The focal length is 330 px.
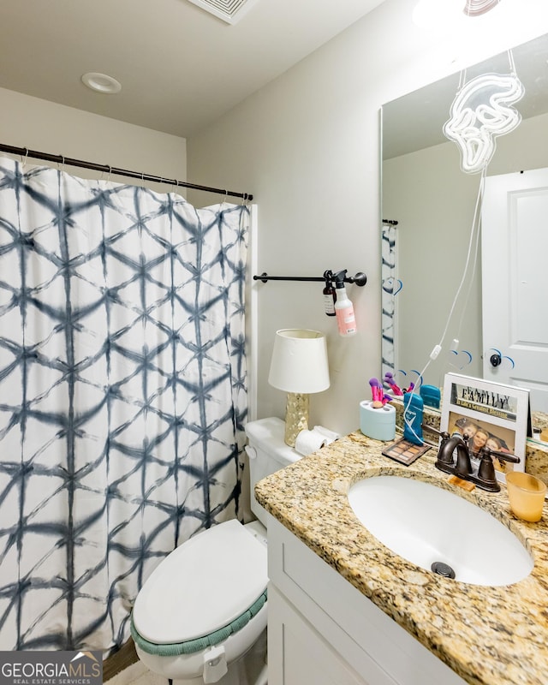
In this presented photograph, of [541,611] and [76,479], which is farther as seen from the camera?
[76,479]

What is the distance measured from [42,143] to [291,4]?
149 cm

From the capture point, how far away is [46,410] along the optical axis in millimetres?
1241

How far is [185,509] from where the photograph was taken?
5.26ft

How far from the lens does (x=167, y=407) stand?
4.90 feet

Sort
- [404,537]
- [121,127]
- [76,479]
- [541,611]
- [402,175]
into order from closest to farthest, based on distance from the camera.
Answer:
[541,611] < [404,537] < [402,175] < [76,479] < [121,127]

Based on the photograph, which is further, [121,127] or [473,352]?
[121,127]

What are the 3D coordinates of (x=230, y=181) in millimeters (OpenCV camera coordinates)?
(-248, -920, 1901)

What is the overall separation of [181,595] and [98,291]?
112 cm

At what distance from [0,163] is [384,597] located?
5.19ft

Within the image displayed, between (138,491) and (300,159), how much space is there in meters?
1.61

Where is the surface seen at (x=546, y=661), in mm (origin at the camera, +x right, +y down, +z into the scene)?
(371, 433, 451)

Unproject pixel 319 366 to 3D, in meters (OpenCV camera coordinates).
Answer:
(0.18, 0.09, 1.28)

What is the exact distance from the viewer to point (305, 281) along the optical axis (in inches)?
56.6

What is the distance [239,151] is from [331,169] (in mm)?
738

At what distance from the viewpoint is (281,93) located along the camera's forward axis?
1.53 m

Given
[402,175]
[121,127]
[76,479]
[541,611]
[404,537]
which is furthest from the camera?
[121,127]

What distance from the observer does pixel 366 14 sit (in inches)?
46.1

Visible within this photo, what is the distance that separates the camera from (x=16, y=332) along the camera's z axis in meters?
1.17

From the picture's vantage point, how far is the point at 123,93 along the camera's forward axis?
1722 millimetres

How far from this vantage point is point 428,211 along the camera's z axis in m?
1.07

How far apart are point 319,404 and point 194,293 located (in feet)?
2.50

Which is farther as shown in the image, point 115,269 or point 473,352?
point 115,269
